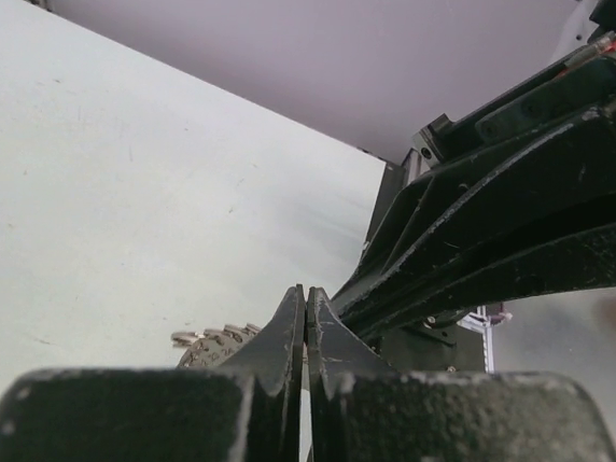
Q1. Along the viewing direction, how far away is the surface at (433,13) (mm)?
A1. 627 millimeters

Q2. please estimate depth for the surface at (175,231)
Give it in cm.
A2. 44.5 centimeters

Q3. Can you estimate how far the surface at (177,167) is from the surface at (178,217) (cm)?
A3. 8.9 centimeters

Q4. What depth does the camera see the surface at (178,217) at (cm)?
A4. 46.2 centimeters

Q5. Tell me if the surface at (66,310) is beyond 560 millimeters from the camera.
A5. no

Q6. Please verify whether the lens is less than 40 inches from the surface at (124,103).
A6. yes

